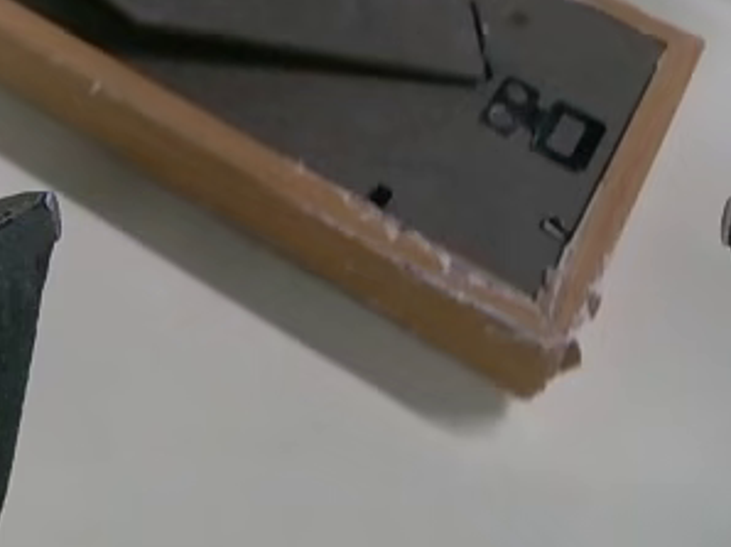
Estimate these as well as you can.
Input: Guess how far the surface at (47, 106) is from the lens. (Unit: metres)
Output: 0.212
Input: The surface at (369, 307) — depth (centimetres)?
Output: 20.9
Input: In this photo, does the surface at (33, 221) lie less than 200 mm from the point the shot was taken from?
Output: yes
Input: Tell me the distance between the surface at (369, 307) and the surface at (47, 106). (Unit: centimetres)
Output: 8.5
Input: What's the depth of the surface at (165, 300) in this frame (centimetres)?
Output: 20.1
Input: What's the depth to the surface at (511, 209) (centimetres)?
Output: 20.9
